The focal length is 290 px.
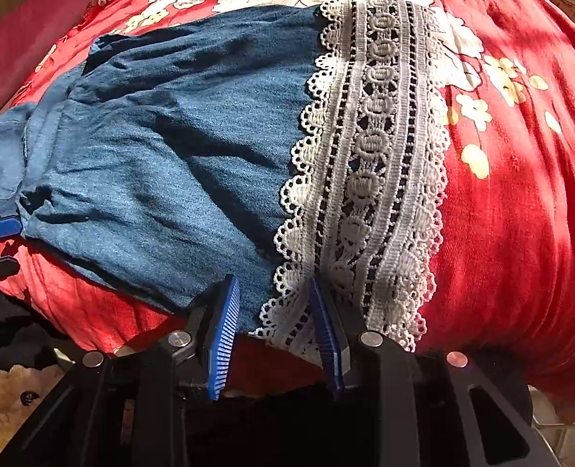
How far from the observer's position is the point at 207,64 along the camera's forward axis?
15.5cm

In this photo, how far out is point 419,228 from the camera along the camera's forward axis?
108 millimetres

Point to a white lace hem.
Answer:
(376,165)

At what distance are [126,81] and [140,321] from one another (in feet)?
0.551

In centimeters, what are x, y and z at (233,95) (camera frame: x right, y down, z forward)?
(-2.8, -7.3, 13.9)

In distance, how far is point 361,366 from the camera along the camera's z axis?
0.072m

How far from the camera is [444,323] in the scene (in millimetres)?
111

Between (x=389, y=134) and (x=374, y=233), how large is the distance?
0.137 ft

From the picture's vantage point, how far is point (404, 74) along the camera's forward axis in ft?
0.382

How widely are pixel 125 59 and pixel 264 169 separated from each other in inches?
6.33

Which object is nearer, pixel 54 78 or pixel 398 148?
pixel 398 148

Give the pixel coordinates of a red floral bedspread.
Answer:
(536, 148)

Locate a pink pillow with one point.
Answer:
(54, 19)

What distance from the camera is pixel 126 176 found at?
0.474 feet

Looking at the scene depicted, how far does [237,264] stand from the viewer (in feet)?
0.415

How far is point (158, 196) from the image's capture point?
0.458 feet

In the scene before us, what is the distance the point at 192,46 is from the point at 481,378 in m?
0.223

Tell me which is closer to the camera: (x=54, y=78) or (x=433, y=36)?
(x=433, y=36)

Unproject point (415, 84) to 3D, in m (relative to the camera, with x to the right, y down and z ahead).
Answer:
(0.062, -0.070, 0.115)

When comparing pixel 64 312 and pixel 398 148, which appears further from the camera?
pixel 64 312
